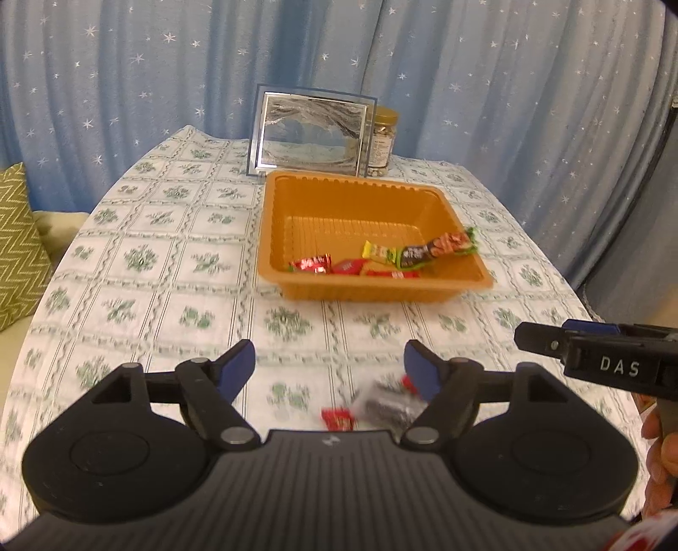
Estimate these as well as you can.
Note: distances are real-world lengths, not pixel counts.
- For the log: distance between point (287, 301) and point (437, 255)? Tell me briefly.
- Best guess: 19.9 cm.
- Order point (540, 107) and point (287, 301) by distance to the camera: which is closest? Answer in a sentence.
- Pretty sure it's point (287, 301).
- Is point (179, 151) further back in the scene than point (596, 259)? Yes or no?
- No
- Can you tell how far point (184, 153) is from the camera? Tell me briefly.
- 59.6 cm or so.
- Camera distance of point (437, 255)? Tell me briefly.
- Approximately 39.6 cm.
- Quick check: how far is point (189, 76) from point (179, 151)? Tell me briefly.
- Somewhere around 20.5 cm.
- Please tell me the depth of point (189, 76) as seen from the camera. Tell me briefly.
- Close to 60.2 cm.
